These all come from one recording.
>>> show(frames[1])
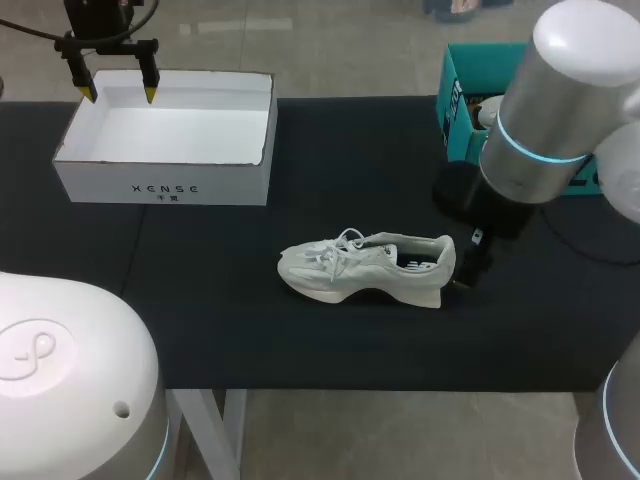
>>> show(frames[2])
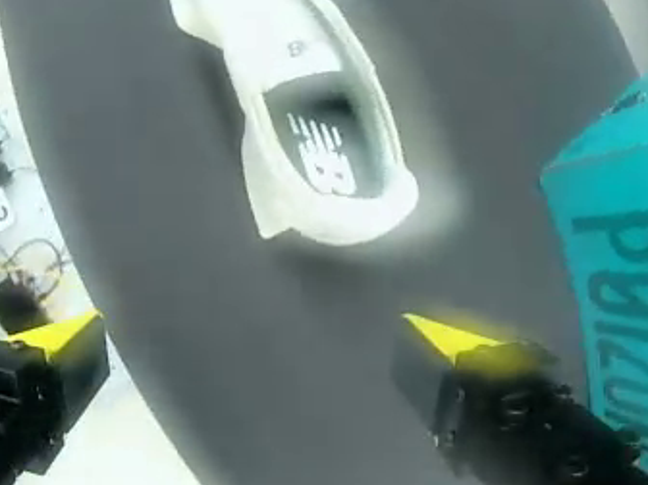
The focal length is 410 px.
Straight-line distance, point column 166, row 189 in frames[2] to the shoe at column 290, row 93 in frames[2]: 4.7 inches.
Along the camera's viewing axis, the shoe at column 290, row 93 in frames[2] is 8.1 inches out.
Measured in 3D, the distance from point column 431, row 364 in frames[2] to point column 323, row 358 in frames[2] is 9.0 inches.
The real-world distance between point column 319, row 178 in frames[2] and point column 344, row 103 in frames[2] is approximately 1.8 inches.
